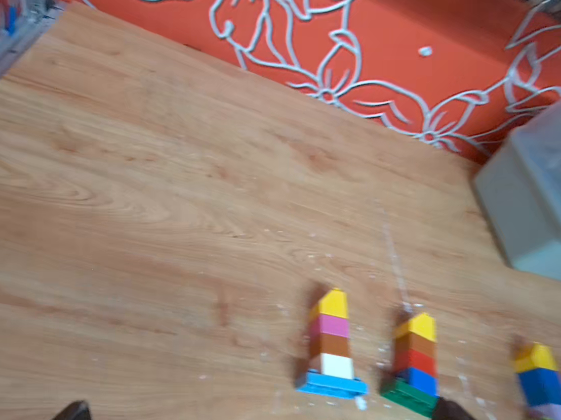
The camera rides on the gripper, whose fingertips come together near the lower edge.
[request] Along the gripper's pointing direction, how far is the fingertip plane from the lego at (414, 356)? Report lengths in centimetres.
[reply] 20.2 cm or so.
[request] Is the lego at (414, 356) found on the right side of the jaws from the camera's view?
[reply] Yes.
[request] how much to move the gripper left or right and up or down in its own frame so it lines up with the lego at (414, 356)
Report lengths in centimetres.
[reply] It's 16.6 cm right and 19.4 cm down in the gripper's frame.
